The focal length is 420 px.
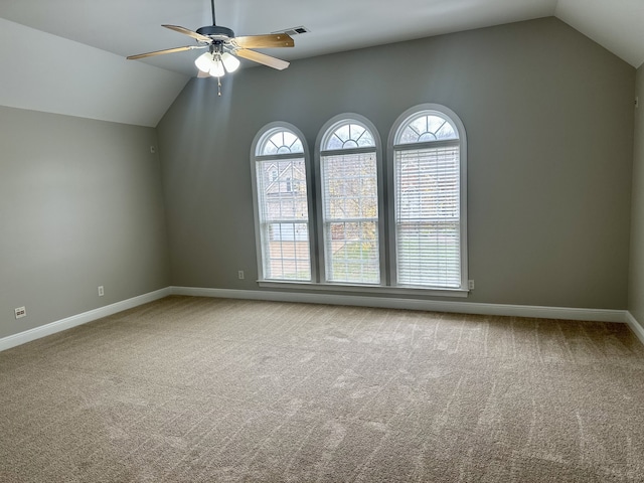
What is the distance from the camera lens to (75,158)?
5.05 m

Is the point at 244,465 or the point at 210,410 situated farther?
the point at 210,410

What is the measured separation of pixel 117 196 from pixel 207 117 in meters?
1.61

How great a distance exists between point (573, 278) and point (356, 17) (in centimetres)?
337

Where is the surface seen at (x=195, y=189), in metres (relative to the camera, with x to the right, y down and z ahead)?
(-1.80, -0.74, 6.01)

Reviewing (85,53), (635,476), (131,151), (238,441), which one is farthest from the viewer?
(131,151)

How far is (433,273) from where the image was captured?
16.0ft

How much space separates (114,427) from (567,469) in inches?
105

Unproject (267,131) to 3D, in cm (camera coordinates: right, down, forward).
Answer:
(-71, -143, 547)

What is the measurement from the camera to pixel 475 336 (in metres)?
4.04

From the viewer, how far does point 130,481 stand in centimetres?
220

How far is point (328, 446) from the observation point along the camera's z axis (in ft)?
7.92

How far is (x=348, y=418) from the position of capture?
106 inches

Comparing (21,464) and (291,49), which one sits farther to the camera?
(291,49)

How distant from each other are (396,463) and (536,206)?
3.19m

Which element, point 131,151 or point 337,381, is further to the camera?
point 131,151

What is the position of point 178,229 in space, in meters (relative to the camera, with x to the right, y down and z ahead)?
(-2.12, -0.17, 6.24)

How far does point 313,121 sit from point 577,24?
2833mm

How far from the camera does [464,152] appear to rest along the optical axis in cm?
454

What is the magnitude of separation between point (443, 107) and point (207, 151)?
318cm

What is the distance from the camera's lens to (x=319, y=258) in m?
5.41

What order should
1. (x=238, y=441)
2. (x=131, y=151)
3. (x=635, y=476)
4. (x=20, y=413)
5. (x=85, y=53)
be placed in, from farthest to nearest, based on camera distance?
1. (x=131, y=151)
2. (x=85, y=53)
3. (x=20, y=413)
4. (x=238, y=441)
5. (x=635, y=476)

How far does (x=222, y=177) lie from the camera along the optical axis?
581 centimetres
